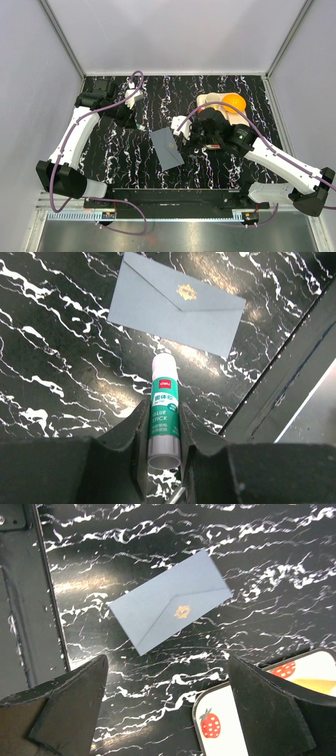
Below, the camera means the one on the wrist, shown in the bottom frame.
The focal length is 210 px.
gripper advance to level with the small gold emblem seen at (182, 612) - 201 mm
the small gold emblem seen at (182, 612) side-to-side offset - right 26 mm
